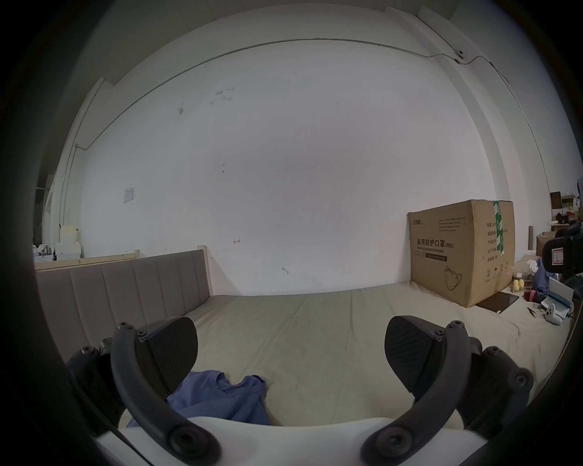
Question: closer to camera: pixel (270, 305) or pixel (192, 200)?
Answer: Pixel (270, 305)

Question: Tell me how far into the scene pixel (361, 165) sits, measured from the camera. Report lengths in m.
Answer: 1.093 m

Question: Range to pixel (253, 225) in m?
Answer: 1.176 m

